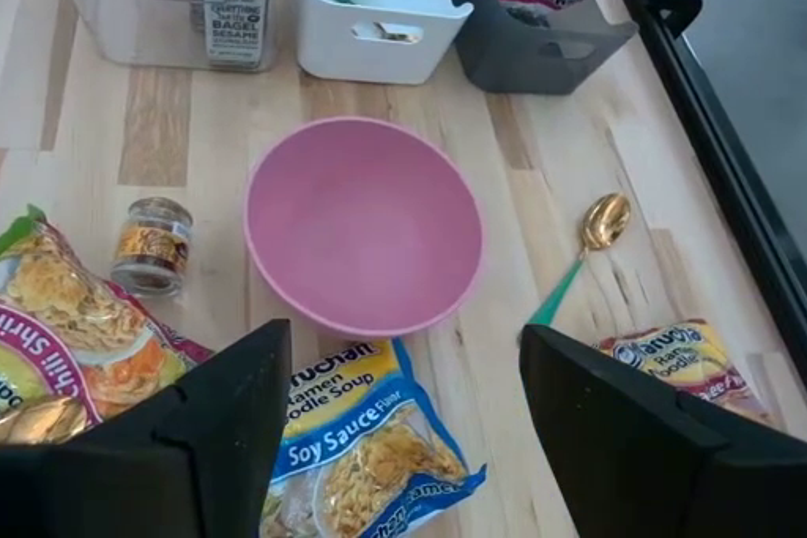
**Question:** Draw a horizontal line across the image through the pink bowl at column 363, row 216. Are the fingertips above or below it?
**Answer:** In the image, the fingertips are below the pink bowl at column 363, row 216.

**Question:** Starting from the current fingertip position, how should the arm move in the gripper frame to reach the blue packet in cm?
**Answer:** Head 0.5 centimeters left, 14.5 centimeters down and 11.6 centimeters forward.

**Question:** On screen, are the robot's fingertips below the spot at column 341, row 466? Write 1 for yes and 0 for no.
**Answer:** 0.

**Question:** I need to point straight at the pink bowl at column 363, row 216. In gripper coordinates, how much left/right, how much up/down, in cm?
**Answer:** To center the pink bowl at column 363, row 216 on the tool axis, the gripper moves 1.0 centimeters left and 4.7 centimeters down.

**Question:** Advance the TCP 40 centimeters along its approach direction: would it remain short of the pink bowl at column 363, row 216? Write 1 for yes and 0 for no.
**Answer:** 0

